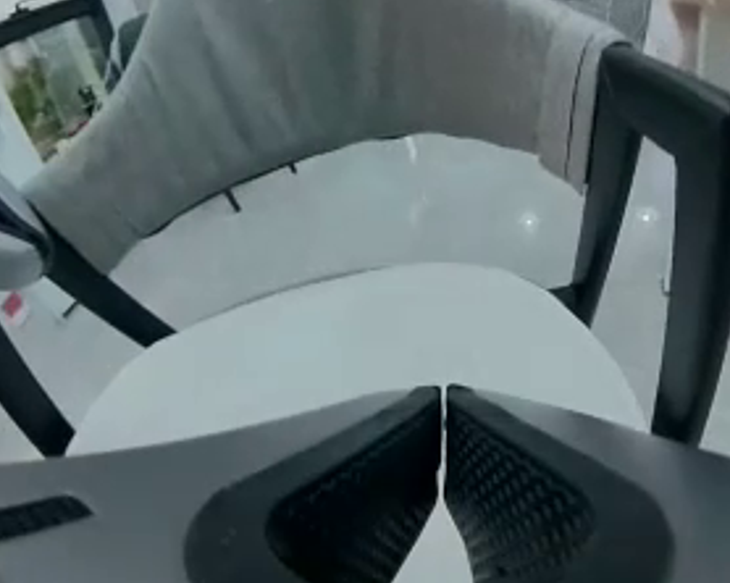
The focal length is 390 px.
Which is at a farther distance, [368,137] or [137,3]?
[137,3]

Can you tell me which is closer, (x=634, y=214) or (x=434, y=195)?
(x=634, y=214)

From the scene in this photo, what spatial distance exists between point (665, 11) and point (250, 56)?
0.569m

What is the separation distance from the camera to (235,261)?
4.464 feet

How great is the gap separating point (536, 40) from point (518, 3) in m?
0.034

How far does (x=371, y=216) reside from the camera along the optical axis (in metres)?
1.302

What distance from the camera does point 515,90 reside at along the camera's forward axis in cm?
25.4

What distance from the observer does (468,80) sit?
0.939ft

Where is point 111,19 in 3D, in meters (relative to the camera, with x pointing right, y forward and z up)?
(-1.470, 1.716, 1.366)

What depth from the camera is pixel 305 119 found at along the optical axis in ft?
1.275

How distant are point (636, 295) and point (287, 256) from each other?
1.004 m

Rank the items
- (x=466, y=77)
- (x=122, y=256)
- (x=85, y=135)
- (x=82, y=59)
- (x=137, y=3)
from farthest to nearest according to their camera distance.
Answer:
1. (x=82, y=59)
2. (x=137, y=3)
3. (x=122, y=256)
4. (x=85, y=135)
5. (x=466, y=77)

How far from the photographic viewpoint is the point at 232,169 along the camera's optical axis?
416 millimetres

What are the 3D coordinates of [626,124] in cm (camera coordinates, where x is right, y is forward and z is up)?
(13.4, 16.2, 8.1)

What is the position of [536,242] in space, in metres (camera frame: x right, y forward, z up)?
(0.449, 0.975, 0.115)

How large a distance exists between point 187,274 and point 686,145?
1.467 m

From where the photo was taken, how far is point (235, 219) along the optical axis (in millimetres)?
1560

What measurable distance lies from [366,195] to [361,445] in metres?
1.374

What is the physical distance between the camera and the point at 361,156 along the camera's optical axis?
1.661 m

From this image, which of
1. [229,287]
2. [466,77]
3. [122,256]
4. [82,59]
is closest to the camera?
[466,77]

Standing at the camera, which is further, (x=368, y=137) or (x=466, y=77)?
(x=368, y=137)

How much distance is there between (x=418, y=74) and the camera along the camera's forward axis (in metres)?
0.316

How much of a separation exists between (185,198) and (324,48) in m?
0.216
